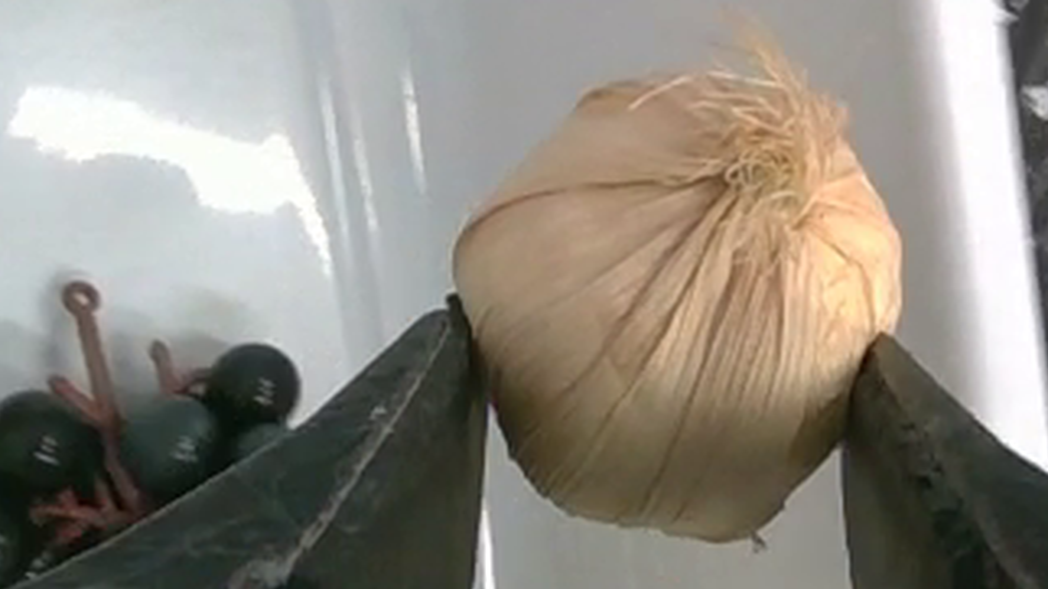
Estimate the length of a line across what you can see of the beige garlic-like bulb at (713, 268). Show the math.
Real span: about 4.7 cm
Endpoints: (525, 473), (845, 126)
Apparent span = sqrt((845 - 525)^2 + (473 - 126)^2) = 472 px
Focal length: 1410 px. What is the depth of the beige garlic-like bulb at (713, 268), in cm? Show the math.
Distance = focal length * real span / apparent span = 1410 * 4.7 / 472 = 14.0 cm
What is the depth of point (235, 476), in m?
0.098
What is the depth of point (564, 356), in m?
0.133
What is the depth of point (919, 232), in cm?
20.9
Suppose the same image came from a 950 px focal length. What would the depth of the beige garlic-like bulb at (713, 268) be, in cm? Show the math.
Distance = focal length * real span / apparent span = 950 * 4.7 / 472 = 9.5 cm
